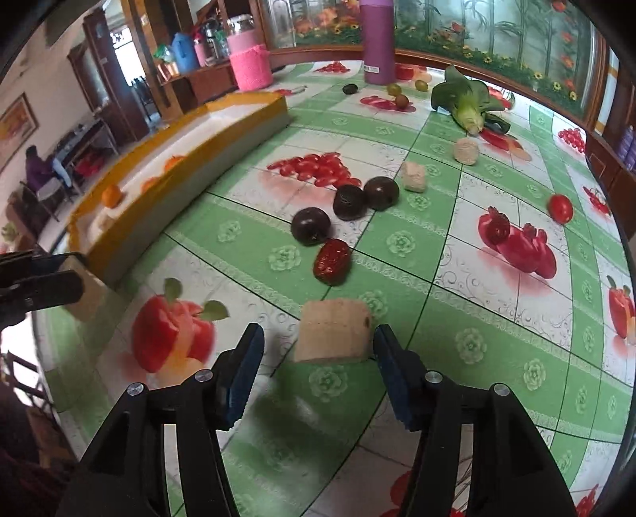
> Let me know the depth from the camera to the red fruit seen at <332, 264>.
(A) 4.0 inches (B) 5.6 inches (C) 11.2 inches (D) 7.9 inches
B
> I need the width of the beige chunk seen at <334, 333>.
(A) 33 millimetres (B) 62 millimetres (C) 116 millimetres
A
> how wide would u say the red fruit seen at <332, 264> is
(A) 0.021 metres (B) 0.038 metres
A
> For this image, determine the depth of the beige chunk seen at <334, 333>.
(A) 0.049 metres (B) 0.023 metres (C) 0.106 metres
C
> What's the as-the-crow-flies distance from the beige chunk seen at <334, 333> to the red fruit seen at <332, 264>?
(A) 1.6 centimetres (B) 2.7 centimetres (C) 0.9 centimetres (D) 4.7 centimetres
D
